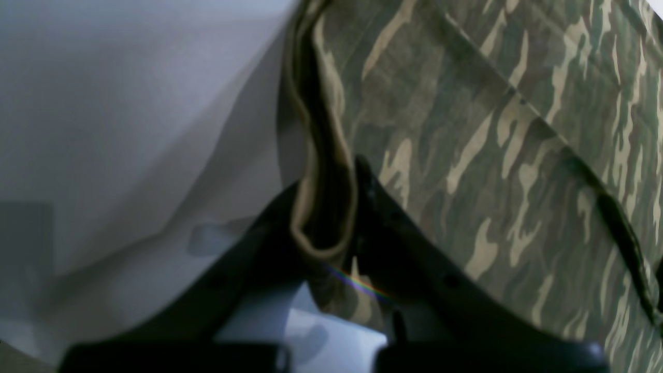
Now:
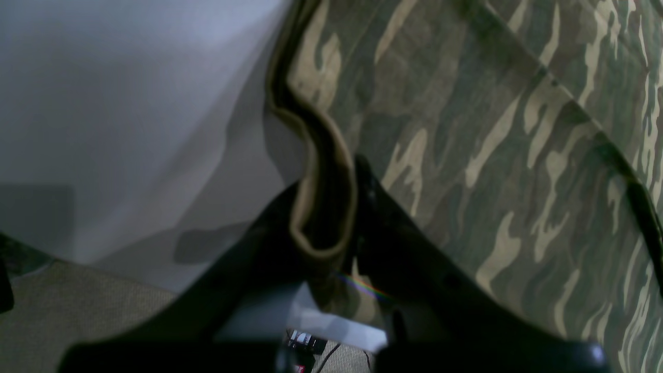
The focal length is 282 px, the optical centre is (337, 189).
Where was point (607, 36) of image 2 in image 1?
[576, 58]
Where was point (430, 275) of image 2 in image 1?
on the gripper
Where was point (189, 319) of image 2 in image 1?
on the gripper
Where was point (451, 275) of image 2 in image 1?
on the gripper
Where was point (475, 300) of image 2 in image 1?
on the gripper
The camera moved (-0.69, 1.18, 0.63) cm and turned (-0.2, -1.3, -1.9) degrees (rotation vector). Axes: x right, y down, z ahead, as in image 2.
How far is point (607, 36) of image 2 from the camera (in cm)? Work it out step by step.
Match in image 1: (576, 58)
Lens distortion: too large to triangulate
Estimated depth ≈ 16.9 cm
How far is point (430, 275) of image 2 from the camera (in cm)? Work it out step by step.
Match in image 1: it moves with the camera, so can't triangulate
Estimated depth ≈ 6.3 cm
